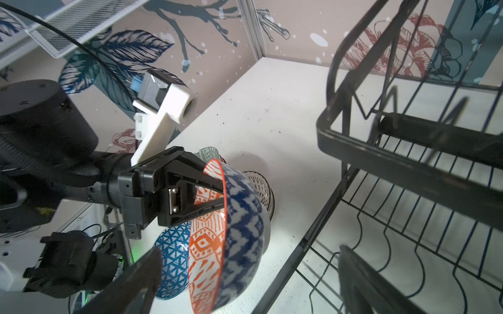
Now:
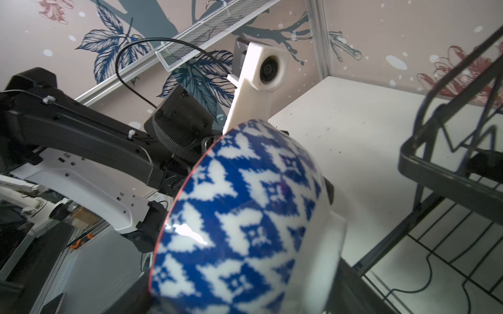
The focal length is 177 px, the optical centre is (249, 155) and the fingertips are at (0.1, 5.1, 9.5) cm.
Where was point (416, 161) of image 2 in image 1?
[331, 135]
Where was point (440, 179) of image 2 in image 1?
[354, 152]
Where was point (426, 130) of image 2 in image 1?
[338, 98]
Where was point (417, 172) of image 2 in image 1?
[335, 147]
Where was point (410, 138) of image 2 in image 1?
[324, 110]
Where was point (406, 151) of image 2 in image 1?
[321, 125]
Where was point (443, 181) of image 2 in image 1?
[357, 154]
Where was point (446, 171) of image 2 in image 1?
[359, 142]
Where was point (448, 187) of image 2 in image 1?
[363, 159]
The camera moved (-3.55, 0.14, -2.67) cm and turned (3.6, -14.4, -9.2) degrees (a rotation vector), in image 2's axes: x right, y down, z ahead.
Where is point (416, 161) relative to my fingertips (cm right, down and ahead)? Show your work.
In image 1: (331, 135)
Lens distortion: small
Corrected for the turn = (331, 135) rotated by (-3.6, 14.4, 9.2) degrees = (395, 163)
Disparity in x = 395 - 416 = -21 px
Pixels from centre = 395 - 249 = 146 px
Depth = (focal length × move right - pixels from centre × move ahead) / disparity = (177 × (-3.55) - 146 × (-2.67)) / (-21) = (-628.35 - (-389.82)) / (-21) = -238.53 / (-21) = 11.4 cm
Right of the camera = (x - centre x) × depth / focal length = (416 - 249) × 11.4 / 177 = 10.8 cm
Down from the camera = (y - centre y) × depth / focal length = (161 - 155) × 11.4 / 177 = 0.4 cm
Offset = (right, down, depth) - fingertips = (10.8, 0.4, 11.4) - (0.1, 5.1, 9.5) = (10.7, -4.7, 1.9) cm
Would the fingertips close on that exact spot? no
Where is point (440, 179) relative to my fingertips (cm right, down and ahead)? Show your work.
In image 1: (354, 152)
Lens distortion: small
Corrected for the turn = (354, 152) rotated by (-3.6, 14.4, 9.2) degrees = (425, 188)
Disparity in x = 425 - 440 = -15 px
Pixels from centre = 425 - 249 = 176 px
Depth = (focal length × move right - pixels from centre × move ahead) / disparity = (177 × (-3.55) - 176 × (-2.67)) / (-15) = (-628.35 - (-469.92)) / (-15) = -158.43 / (-15) = 10.6 cm
Right of the camera = (x - centre x) × depth / focal length = (440 - 249) × 10.6 / 177 = 11.4 cm
Down from the camera = (y - centre y) × depth / focal length = (179 - 155) × 10.6 / 177 = 1.4 cm
Offset = (right, down, depth) - fingertips = (11.4, 1.4, 10.6) - (0.1, 5.1, 9.5) = (11.3, -3.7, 1.1) cm
Would the fingertips close on that exact spot? no
